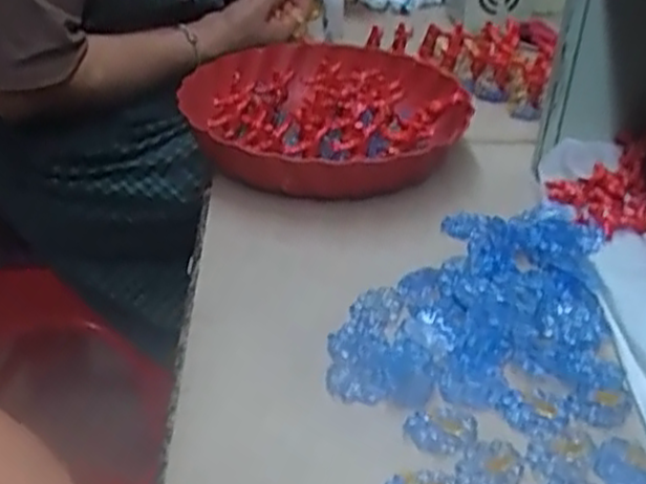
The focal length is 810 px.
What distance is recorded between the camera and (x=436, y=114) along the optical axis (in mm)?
678

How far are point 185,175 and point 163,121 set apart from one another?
0.064 metres

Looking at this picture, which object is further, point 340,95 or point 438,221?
point 340,95

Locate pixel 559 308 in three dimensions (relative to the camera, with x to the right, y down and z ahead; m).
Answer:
(0.146, 0.041, 0.502)

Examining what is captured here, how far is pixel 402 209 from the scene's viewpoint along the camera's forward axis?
2.114ft

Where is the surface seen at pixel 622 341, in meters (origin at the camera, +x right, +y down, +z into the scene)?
(0.182, 0.060, 0.496)

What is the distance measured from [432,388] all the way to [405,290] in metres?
0.089

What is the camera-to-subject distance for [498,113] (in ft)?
2.655

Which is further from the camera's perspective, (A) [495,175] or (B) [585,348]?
(A) [495,175]

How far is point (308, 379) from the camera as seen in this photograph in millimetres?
587

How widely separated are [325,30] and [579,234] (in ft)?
1.667

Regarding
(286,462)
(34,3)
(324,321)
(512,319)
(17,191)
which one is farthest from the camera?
(17,191)

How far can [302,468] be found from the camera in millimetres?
620

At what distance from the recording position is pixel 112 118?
793 mm

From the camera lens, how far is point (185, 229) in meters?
0.872

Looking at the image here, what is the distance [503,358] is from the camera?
47.7 centimetres

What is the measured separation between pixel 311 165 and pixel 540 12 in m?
0.467

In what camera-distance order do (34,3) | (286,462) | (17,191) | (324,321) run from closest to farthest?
(324,321)
(286,462)
(34,3)
(17,191)

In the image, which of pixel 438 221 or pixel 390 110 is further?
pixel 390 110

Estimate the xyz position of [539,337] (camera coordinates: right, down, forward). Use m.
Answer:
(0.131, 0.058, 0.493)

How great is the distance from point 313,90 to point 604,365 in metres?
0.388

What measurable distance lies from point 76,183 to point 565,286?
548mm

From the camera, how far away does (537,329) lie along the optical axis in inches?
19.44
